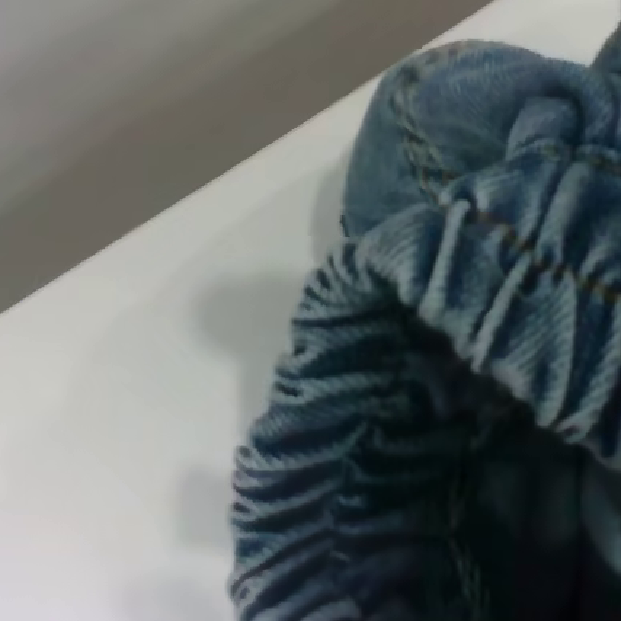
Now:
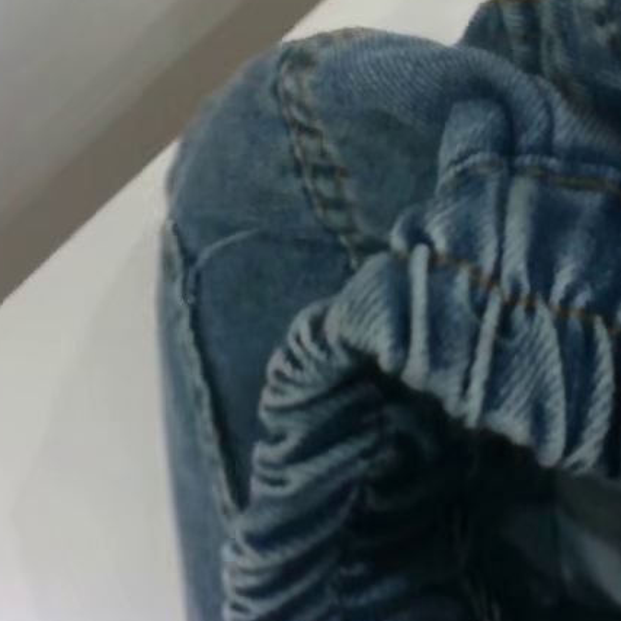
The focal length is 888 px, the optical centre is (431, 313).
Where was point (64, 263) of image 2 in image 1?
[496, 11]
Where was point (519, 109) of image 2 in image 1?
moved
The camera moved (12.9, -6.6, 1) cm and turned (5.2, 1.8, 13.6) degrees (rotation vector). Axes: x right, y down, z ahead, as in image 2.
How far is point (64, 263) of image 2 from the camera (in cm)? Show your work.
Same point in image 1: (496, 11)
Lens distortion: small
Corrected for the turn = (496, 11) rotated by (-5.2, -1.8, -13.6) degrees = (405, 95)
Shift in x = 405 - 64 = 341 px
Pixels from centre = 405 - 431 = -26 px
Depth = (focal length * move right - pixels from centre * move ahead) / shift = (888 * 12.9 - (-26) * 1) / 341 = (11455.2 - (-26)) / 341 = 11481.2 / 341 = 33.7 cm
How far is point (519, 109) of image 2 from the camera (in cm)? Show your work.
Same point in image 1: it moved, so can't triangulate
Depth by eye ~ 12.4 cm
